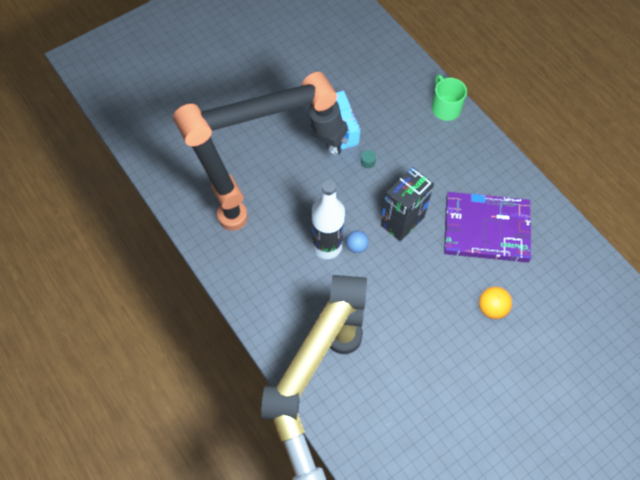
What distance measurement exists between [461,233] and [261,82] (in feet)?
2.349

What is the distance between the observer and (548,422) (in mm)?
1702

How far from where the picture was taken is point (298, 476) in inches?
59.58

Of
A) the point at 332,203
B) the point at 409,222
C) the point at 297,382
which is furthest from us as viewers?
the point at 409,222

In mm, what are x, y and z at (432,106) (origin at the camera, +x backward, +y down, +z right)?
(-2066, -370, 311)

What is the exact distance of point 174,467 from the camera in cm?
229.6

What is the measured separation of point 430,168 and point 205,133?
0.719 meters

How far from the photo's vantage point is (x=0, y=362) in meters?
2.438

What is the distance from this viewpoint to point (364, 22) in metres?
2.213

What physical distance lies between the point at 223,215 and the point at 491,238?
678 millimetres

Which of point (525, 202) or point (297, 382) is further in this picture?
point (525, 202)

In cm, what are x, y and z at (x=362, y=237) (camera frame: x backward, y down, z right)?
(-184.3, -0.6, 10.5)

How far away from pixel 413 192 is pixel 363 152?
0.891ft

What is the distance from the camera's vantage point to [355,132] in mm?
1966

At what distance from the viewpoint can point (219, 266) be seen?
1866 millimetres

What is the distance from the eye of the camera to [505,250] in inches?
73.24

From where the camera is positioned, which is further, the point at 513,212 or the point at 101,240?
the point at 101,240

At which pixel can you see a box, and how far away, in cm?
(488, 227), 188.8 cm
